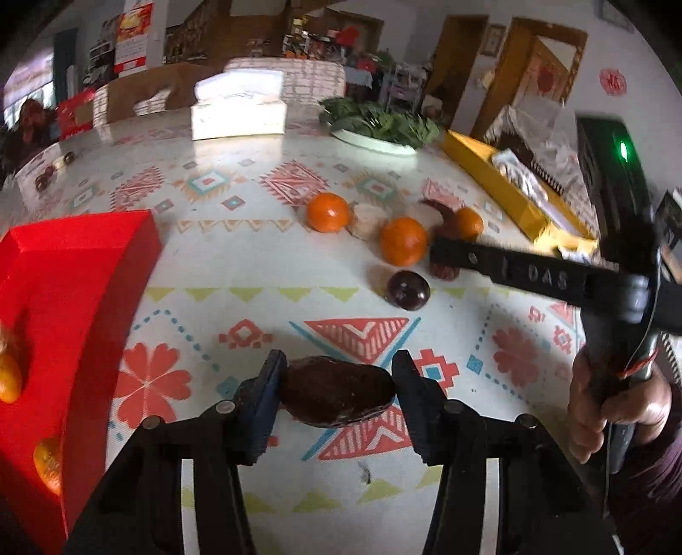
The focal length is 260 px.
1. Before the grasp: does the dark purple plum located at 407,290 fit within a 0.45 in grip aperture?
nope
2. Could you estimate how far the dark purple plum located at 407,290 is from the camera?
about 15.4 cm
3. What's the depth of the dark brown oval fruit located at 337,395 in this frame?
about 9.4 cm
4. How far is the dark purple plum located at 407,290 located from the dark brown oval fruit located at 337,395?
about 8.3 cm
